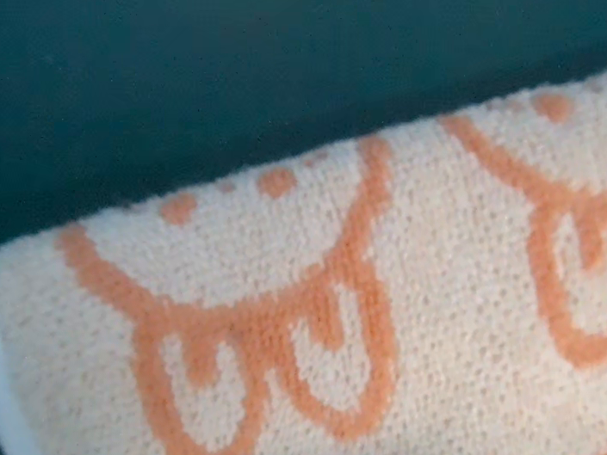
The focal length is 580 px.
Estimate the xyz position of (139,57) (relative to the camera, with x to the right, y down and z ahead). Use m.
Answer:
(-0.030, -0.027, 0.107)

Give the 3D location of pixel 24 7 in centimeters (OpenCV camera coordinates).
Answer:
(-5.0, -3.6, 10.8)

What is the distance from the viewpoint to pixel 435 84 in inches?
4.30

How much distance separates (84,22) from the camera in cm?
10.8

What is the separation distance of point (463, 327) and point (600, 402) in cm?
2.4

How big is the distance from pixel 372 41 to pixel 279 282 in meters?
0.048

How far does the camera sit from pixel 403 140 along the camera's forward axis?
0.092 metres

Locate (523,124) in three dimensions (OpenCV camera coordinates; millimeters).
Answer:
(34, -14, 93)

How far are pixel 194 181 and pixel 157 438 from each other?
4.2 cm

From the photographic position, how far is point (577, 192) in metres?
0.090

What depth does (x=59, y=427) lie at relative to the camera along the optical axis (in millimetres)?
84

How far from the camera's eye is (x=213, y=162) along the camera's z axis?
104 mm

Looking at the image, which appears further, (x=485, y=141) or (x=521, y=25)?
(x=521, y=25)

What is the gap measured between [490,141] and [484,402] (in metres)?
0.037

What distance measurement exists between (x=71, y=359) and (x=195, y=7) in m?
0.062

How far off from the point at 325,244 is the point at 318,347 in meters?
0.014

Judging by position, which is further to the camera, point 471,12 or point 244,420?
point 471,12

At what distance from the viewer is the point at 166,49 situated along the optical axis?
108 millimetres

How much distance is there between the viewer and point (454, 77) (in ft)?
0.360

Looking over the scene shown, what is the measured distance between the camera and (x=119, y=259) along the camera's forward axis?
0.087 meters
